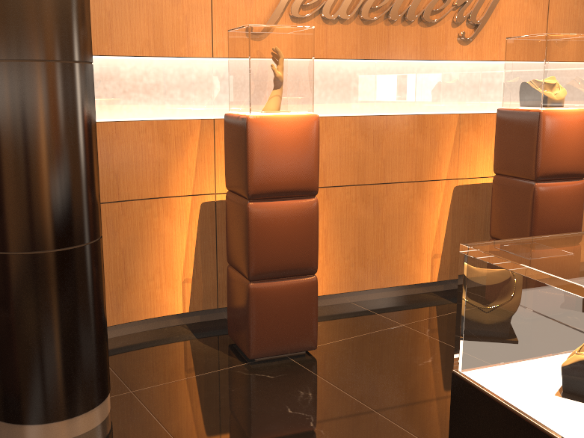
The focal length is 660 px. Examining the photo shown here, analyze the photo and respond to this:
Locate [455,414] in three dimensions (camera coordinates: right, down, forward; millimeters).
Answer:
(469, 561, 1923)

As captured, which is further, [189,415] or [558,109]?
[558,109]

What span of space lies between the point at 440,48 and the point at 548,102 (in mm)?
933

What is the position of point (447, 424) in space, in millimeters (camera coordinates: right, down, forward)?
(774, 1023, 3340)

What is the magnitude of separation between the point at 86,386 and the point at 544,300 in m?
2.34

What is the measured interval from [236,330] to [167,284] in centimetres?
67

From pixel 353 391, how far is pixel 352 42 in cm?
247

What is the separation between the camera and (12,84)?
278 centimetres

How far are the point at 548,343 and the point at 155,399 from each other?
2.50m

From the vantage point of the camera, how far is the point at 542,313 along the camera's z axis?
1581 mm

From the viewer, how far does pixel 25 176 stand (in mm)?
2859

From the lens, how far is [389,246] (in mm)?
5191

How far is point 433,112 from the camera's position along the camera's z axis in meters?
5.13

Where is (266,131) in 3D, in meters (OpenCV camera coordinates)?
(-0.15, -0.50, 3.77)

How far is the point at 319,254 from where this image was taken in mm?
4969

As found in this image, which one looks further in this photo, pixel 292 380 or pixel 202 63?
pixel 202 63

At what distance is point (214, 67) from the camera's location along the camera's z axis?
14.5ft

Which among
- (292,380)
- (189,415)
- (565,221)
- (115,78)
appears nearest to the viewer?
(189,415)

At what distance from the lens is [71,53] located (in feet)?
9.52

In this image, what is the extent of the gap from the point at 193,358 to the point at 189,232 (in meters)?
0.89

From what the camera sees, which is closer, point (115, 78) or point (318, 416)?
point (318, 416)

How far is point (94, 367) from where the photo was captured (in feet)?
10.6

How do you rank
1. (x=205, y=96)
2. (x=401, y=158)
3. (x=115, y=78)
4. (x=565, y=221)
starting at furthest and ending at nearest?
(x=401, y=158) > (x=565, y=221) > (x=205, y=96) > (x=115, y=78)
